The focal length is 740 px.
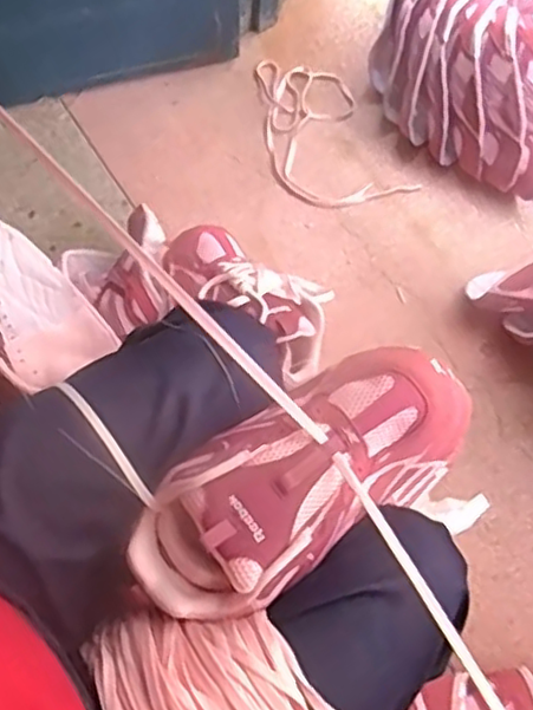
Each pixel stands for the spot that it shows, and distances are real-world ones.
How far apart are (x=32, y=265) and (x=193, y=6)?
486 mm

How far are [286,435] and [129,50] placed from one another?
745 millimetres

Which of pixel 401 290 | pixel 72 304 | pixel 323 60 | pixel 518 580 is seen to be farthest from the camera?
pixel 323 60

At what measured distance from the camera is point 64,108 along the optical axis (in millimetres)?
1084

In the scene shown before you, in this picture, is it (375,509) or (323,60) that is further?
(323,60)

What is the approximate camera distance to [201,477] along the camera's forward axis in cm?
48.6

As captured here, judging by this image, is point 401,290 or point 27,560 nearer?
point 27,560

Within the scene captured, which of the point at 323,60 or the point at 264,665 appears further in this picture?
the point at 323,60

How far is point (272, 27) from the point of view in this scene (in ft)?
3.855

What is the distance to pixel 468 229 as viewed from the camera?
3.580 ft

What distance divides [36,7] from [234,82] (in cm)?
34.4

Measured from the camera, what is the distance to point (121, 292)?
2.618ft

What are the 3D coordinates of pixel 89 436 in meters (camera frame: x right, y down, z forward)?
(-0.125, 0.057, 0.518)

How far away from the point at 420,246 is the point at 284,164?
235 mm

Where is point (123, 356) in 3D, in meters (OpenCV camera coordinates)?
(-0.110, 0.001, 0.560)

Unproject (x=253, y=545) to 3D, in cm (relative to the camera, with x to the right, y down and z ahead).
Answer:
(-0.9, 12.0, 47.4)

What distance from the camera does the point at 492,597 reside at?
941 millimetres

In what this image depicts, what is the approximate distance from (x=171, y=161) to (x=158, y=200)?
0.067 m

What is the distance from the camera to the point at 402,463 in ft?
1.834

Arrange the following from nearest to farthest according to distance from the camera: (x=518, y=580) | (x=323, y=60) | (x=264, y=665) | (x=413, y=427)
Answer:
1. (x=264, y=665)
2. (x=413, y=427)
3. (x=518, y=580)
4. (x=323, y=60)

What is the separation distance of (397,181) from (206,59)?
0.352m

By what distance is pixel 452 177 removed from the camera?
111.7 cm

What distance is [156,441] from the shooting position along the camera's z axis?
51.5 centimetres
